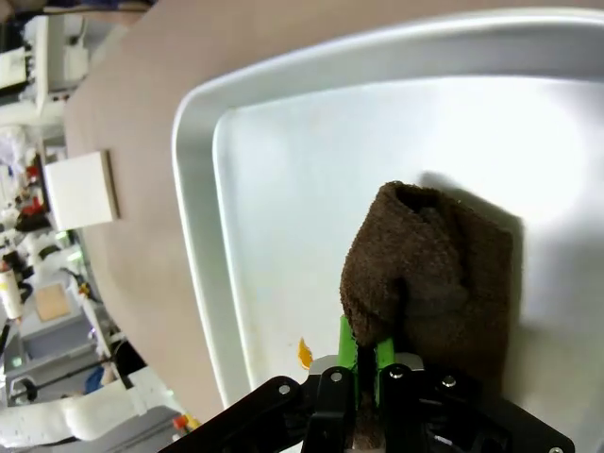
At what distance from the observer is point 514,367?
4.66 inches

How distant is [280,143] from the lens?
0.603 feet

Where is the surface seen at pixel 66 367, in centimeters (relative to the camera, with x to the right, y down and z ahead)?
(-326.8, 185.7, 387.1)

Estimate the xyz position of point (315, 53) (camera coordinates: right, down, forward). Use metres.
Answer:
(0.008, -0.073, 0.124)

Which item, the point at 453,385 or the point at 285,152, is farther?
the point at 285,152

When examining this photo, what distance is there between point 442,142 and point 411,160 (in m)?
0.016

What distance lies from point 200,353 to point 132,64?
1.087ft

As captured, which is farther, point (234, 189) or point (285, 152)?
point (234, 189)

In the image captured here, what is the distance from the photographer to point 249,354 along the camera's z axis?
0.280 m

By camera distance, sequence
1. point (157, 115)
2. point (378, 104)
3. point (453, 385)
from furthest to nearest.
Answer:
1. point (157, 115)
2. point (378, 104)
3. point (453, 385)

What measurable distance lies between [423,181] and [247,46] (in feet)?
0.430

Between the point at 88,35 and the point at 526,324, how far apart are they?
470.1 cm

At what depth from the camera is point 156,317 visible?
0.464 m

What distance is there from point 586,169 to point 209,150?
0.220 m

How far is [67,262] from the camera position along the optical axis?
1850mm

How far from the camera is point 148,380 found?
2.605 ft

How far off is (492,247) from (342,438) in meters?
0.082

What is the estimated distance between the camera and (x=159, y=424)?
3106 mm

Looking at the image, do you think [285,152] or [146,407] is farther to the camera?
[146,407]

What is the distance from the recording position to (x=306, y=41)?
0.502 ft

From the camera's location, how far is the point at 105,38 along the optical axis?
2.723m

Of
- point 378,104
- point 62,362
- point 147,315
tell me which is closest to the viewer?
point 378,104

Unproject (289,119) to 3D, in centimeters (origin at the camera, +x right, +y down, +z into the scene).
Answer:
(-0.4, -6.2, 17.4)
